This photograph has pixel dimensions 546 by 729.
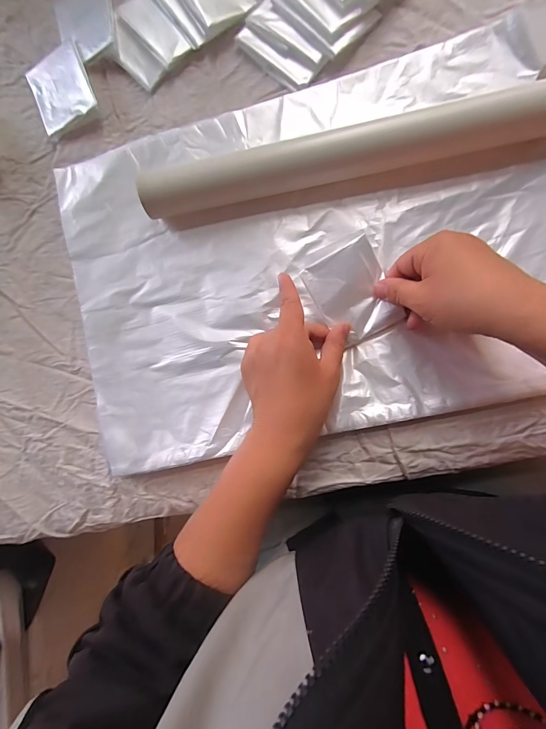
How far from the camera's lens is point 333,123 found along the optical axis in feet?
1.057

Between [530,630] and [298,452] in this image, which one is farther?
[298,452]

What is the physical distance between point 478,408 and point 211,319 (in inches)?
9.62

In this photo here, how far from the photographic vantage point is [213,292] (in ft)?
1.087

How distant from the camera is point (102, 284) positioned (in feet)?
1.133

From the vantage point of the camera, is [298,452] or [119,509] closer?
[298,452]

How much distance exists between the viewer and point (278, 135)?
0.324 metres

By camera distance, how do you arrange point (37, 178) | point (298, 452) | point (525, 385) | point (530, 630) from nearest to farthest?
point (530, 630) → point (298, 452) → point (525, 385) → point (37, 178)

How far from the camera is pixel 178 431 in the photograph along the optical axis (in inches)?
12.82

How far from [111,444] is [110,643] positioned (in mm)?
155

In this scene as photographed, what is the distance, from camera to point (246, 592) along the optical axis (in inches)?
9.52

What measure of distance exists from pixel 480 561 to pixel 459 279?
16.7 cm

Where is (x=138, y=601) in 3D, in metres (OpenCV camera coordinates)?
(-0.091, 0.161, 0.239)

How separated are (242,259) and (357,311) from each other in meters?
0.116

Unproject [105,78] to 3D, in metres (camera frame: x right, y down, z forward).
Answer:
(-0.174, -0.296, 0.364)

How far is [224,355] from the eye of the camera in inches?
12.83

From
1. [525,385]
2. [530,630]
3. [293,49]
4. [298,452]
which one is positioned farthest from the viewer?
[293,49]

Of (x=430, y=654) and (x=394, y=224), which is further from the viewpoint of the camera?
(x=394, y=224)

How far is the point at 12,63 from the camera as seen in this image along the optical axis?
15.03 inches

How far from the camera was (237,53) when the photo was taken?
34.9cm

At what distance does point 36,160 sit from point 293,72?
0.917 feet

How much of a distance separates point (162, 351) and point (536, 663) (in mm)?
316

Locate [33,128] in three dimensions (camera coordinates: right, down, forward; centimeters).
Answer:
(-25.3, -25.0, 37.2)
